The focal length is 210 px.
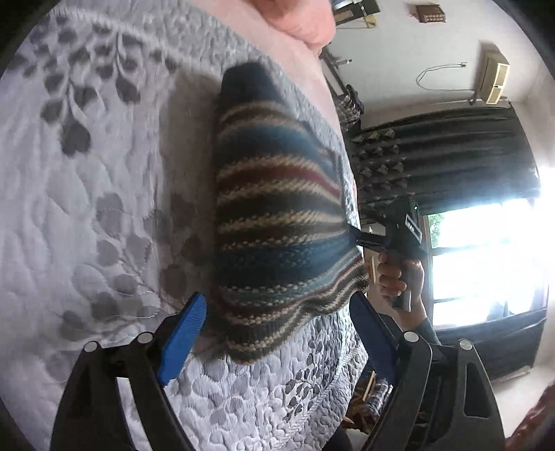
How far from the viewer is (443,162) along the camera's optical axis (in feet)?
6.14

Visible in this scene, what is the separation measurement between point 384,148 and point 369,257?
1364mm

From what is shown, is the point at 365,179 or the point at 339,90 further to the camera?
the point at 365,179

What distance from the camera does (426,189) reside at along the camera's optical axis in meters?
2.00

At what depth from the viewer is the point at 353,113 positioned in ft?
6.57

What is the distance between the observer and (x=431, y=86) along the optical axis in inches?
64.46

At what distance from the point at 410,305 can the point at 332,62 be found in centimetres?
188.1

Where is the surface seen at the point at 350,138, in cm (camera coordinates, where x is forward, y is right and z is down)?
(248.5, 97.2, -126.0)

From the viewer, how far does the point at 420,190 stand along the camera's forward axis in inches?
80.08

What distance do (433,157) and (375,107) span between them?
101.5 cm

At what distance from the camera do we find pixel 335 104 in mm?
1811

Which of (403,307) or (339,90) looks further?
(339,90)

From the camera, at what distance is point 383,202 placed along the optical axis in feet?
7.48

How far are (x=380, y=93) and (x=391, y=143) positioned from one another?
2.153 ft

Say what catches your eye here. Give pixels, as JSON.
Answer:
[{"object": "grey quilted bedspread", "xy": [103, 208]}]

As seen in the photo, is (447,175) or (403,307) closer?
(403,307)

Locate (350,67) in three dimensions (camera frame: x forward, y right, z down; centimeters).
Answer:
(161.0, 75.8, -171.8)

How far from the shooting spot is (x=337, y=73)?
4.620 ft
